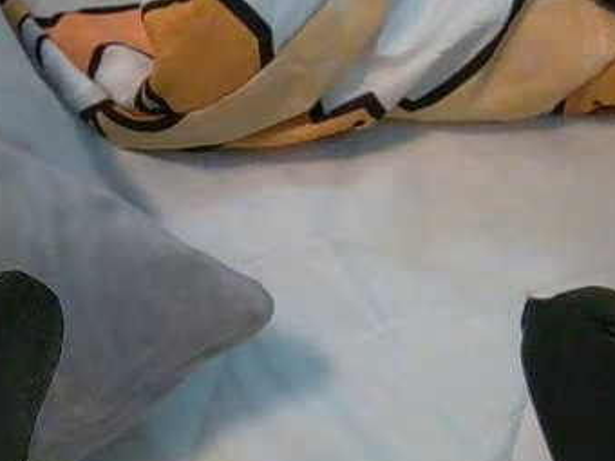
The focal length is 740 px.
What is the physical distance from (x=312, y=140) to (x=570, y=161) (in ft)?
0.361

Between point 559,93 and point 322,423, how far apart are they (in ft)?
0.554

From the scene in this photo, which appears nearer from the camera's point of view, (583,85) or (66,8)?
(583,85)

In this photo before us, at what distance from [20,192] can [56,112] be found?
0.064 m

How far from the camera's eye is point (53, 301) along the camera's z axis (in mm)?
100

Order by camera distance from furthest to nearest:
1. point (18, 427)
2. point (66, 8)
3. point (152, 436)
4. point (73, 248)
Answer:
point (66, 8) → point (152, 436) → point (73, 248) → point (18, 427)

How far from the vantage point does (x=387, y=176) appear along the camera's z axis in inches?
12.98

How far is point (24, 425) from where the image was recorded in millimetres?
87

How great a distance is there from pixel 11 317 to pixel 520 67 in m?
0.272

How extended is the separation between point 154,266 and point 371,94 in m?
0.135

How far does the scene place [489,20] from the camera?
0.308 meters

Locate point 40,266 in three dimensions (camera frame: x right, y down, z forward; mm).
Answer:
(-74, 10, 199)

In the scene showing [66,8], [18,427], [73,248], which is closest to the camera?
[18,427]

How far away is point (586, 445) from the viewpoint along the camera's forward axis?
0.087 m

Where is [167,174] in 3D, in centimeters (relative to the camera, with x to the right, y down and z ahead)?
(-6.5, -2.6, 34.4)

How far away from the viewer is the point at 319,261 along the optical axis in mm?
313

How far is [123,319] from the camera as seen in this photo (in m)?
0.210

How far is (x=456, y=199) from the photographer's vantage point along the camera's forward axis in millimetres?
323

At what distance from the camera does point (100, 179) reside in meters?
0.249

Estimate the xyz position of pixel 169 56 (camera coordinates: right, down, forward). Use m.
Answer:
(-0.055, -0.069, 0.294)

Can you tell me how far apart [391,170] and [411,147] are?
0.015m

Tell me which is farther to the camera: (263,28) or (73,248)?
(263,28)

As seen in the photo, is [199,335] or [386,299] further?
[386,299]
